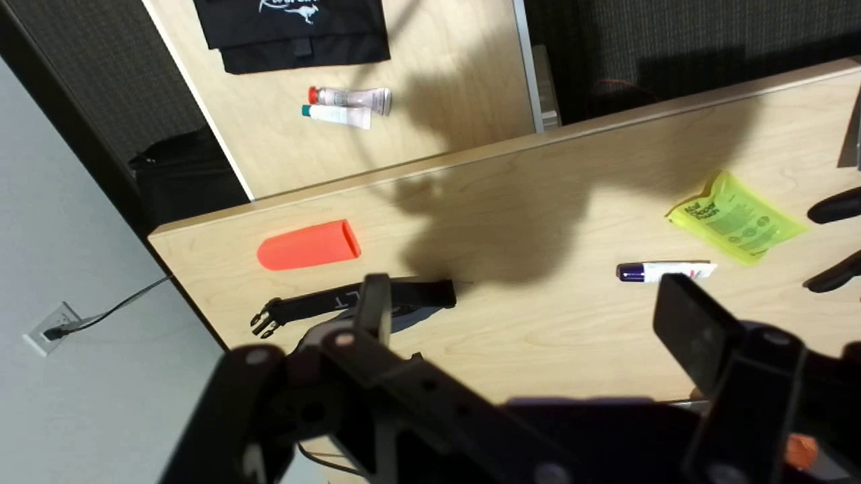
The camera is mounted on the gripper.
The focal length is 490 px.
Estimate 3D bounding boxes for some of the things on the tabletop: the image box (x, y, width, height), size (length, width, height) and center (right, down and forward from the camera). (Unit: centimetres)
- yellow plastic pouch: [667, 171, 139, 94], [9.3, 5.7, 1.9], [26.4, -1.8, 42.7] cm

